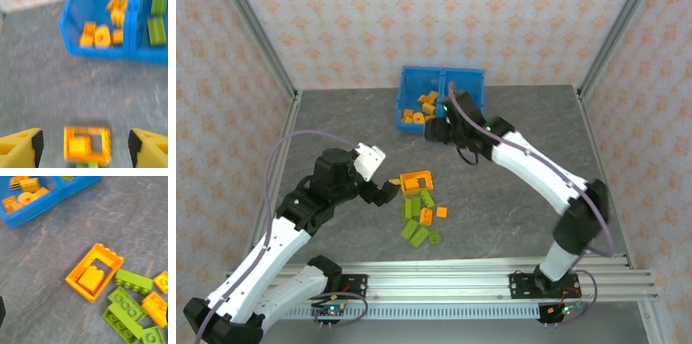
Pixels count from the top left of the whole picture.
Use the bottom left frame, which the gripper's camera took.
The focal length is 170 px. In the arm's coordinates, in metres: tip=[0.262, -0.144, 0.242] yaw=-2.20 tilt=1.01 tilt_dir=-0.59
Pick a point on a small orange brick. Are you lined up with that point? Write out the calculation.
Small orange brick: at (91, 280)
Where the gripper would land if it went straight down: (96, 332)
Gap right in the picture ~ -0.005 m
Gap up in the picture ~ 0.084 m
Picture right, in the arm's axes = (cos(yaw), sin(yaw)) = (cos(-2.20), sin(-2.20)) = (-0.589, -0.808)
Picture up, in the arm's axes = (-sin(yaw), cos(yaw)) = (0.808, -0.589)
Move = gap right * picture right + gap up * picture up = -0.005 * (-0.589, -0.808) + 0.084 * (0.808, -0.589) = (0.071, -0.045) m
New position = tip + move = (0.262, -0.144) + (0.071, -0.045) = (0.333, -0.189) m
Distance to move = sqrt(0.071**2 + (-0.045)**2) = 0.084 m
Lined up (within 0.02 m)? 0.084 >= 0.02, so no
